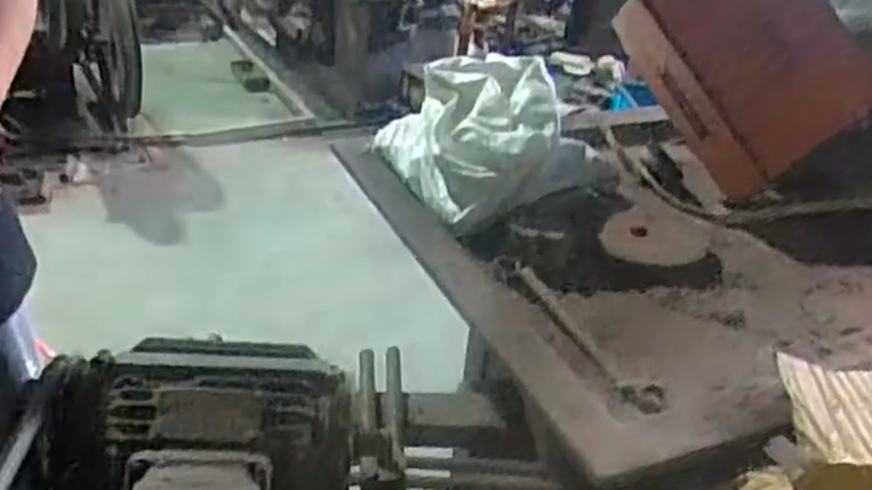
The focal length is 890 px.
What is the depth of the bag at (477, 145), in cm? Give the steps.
Opposite edges: (431, 61), (522, 205)
True size ≈ 23.8 cm
Size in pixels = √((522 - 431)² + (205 - 61)²) = 170 px
Depth = focal length × true size / size in pixels = 890 × 23.8 / 170 = 124.6 cm
